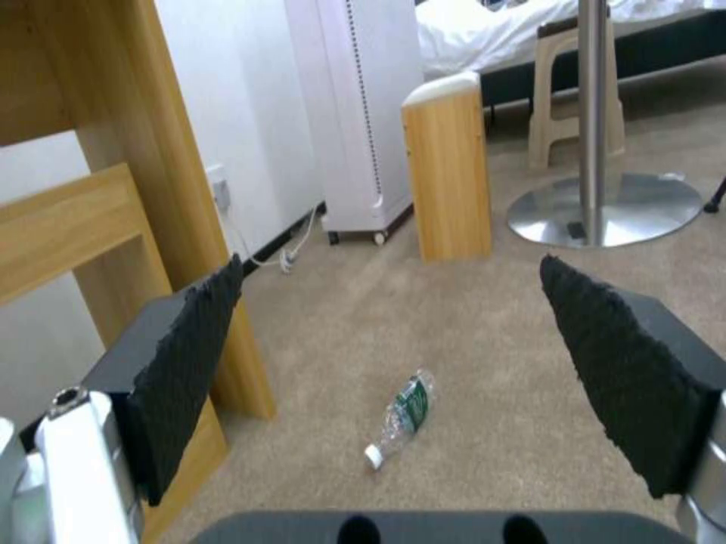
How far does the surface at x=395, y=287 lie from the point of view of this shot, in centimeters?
117.9 centimeters
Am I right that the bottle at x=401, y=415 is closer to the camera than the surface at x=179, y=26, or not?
yes
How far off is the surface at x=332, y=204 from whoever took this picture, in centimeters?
155.4 centimeters
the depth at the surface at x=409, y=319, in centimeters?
101.7 centimeters
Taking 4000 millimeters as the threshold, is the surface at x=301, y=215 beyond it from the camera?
no
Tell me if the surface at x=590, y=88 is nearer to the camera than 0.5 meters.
no
